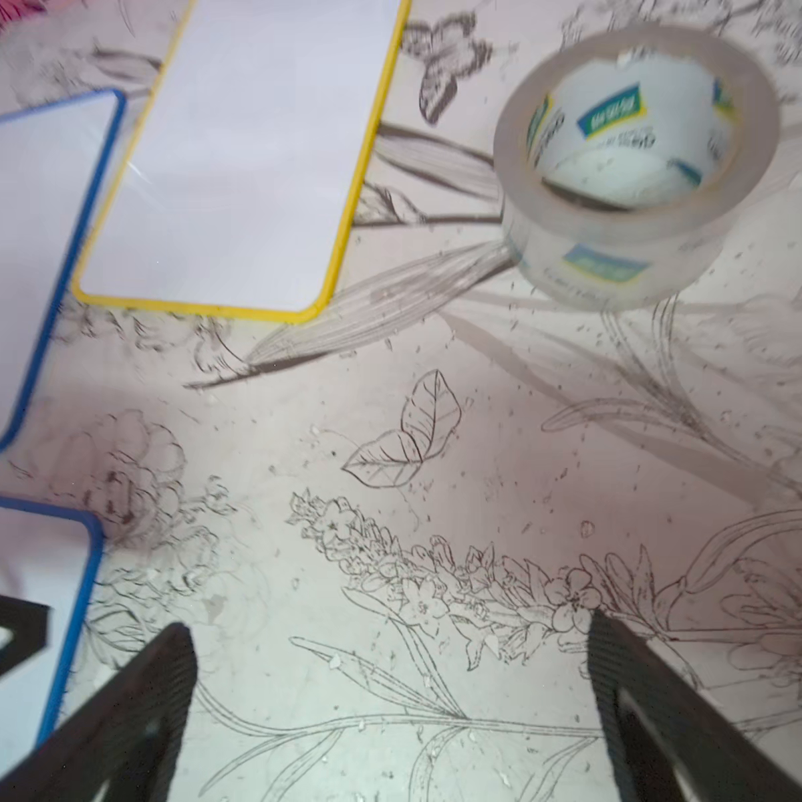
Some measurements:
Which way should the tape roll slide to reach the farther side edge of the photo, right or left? left
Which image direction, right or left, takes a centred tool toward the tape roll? right
